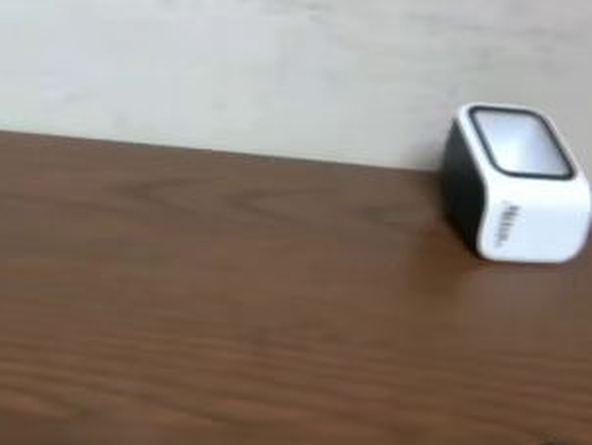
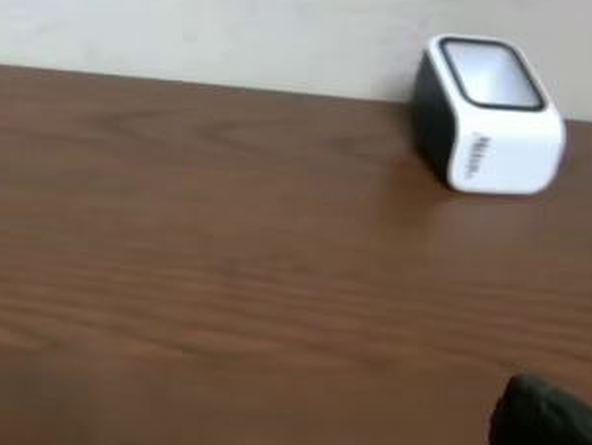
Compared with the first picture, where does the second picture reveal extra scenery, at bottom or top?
bottom

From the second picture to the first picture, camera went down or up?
up

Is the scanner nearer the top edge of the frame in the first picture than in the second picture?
no

